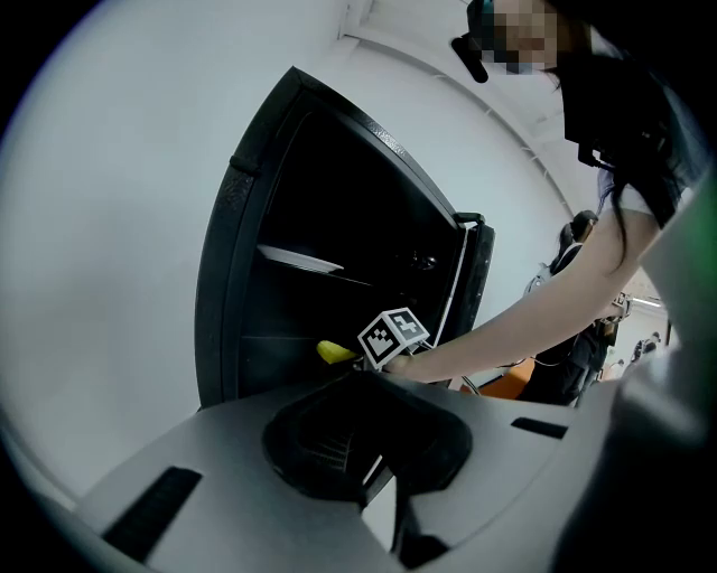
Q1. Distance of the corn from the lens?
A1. Roughly 35.4 centimeters

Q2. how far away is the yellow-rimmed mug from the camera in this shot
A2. I can't answer that: there isn't a yellow-rimmed mug in the photo.

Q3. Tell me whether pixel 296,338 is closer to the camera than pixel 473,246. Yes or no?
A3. No

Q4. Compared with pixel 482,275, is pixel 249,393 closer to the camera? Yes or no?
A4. No

